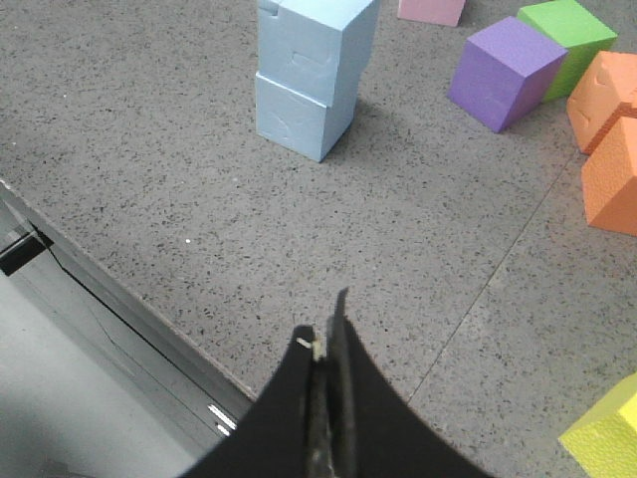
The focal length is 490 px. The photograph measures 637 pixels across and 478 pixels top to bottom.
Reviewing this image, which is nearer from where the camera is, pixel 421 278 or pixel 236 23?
pixel 421 278

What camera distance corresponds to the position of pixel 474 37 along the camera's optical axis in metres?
0.403

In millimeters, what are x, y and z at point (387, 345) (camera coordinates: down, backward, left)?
(73, -307, -45)

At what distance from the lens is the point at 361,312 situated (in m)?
0.318

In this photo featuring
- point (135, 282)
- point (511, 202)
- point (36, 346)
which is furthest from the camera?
point (36, 346)

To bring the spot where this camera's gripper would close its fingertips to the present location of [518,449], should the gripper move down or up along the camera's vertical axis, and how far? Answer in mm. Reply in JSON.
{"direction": "down", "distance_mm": 92}

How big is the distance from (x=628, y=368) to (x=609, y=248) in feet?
0.305

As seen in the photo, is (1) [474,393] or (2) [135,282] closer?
(1) [474,393]

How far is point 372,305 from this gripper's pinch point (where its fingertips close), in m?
0.209

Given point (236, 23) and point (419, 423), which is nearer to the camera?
point (419, 423)

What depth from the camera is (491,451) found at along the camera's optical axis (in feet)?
0.903

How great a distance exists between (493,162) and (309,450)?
37.9 centimetres

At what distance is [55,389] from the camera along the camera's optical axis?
1.083 metres

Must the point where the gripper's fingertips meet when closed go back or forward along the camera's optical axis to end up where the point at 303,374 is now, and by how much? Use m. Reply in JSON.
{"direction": "back", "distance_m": 0.028}

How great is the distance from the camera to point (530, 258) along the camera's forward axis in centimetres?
35.4

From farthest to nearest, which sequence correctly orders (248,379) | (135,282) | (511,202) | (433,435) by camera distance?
(511,202)
(135,282)
(248,379)
(433,435)

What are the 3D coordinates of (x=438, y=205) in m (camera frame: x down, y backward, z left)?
(-0.017, -0.375, -0.094)

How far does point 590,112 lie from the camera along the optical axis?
412 millimetres

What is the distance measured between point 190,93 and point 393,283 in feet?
0.792

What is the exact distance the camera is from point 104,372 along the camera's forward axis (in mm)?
1108

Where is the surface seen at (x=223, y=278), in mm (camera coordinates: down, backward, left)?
(34, -325, 61)

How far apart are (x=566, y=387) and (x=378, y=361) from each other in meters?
0.115

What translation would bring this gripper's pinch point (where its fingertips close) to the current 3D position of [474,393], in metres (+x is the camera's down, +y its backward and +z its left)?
(0.067, -0.177, -0.091)

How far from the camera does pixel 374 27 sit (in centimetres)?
34.6

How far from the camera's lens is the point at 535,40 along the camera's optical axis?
0.407 meters

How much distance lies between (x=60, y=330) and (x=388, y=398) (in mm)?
1254

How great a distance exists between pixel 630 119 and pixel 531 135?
8.0 cm
